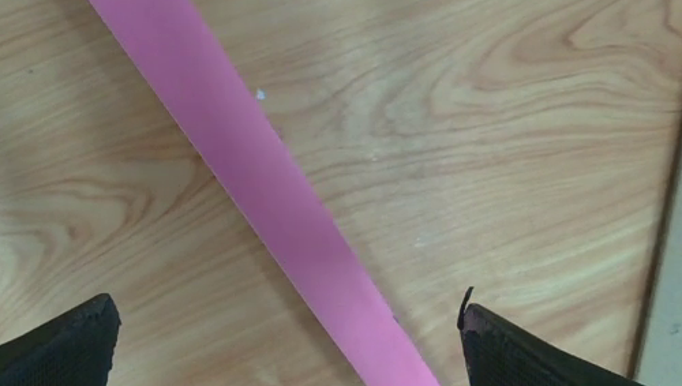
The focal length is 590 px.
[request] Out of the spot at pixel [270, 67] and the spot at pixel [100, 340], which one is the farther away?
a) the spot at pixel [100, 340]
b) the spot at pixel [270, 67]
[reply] b
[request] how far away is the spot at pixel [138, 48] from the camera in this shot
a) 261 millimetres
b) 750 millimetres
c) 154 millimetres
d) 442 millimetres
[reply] c
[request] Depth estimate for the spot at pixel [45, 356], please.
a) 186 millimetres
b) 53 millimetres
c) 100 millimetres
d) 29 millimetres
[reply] c
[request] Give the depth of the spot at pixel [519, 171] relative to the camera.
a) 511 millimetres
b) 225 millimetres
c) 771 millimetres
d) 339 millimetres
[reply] b
